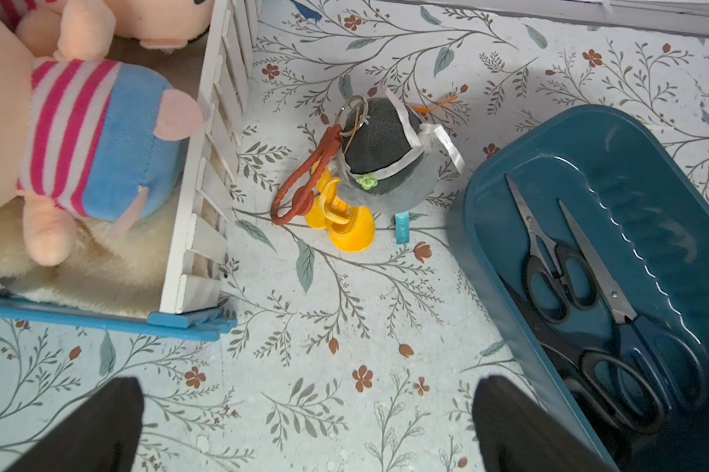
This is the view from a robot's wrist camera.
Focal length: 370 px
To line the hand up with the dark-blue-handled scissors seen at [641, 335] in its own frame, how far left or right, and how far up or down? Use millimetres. Right: 249 millimetres; down: 134 millimetres
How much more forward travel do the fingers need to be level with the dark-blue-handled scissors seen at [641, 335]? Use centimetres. 14.1 centimetres
